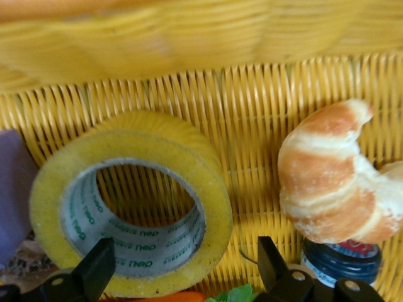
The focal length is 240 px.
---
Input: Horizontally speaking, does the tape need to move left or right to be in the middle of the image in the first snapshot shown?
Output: right
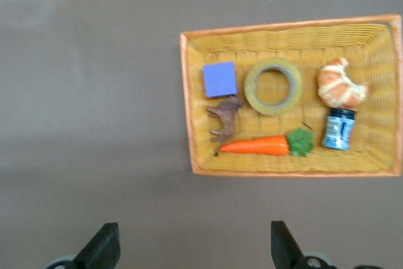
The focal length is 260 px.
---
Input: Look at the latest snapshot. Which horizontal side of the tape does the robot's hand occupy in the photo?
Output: left
